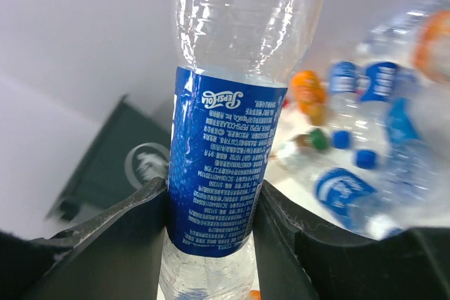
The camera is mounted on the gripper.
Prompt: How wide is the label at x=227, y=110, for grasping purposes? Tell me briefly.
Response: The real width of the label at x=227, y=110 is roughly 3.9cm.

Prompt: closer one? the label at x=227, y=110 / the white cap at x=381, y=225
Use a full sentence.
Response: Of the white cap at x=381, y=225 and the label at x=227, y=110, the one nearer the lens is the label.

